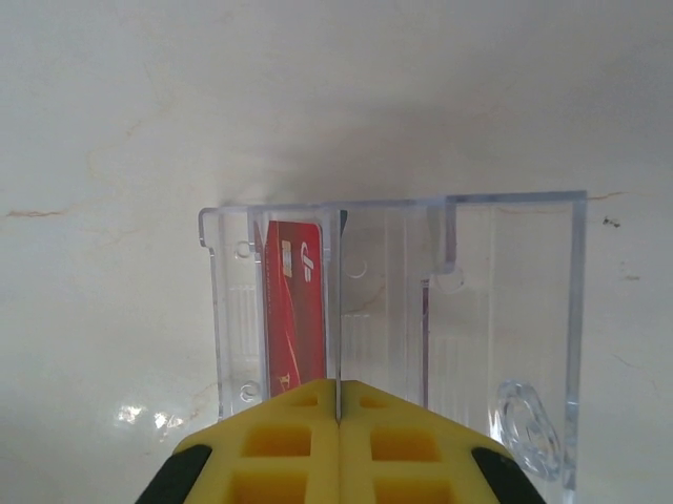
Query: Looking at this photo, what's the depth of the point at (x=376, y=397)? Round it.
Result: 8cm
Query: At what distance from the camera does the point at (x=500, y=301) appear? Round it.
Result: 17cm
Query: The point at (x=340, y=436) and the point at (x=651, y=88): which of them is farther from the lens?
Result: the point at (x=651, y=88)
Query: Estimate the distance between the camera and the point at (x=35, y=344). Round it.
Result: 19cm
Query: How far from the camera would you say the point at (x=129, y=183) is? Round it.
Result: 18cm
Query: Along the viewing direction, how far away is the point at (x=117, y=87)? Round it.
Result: 17cm
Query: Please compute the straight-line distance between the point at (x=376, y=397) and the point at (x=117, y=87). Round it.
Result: 17cm
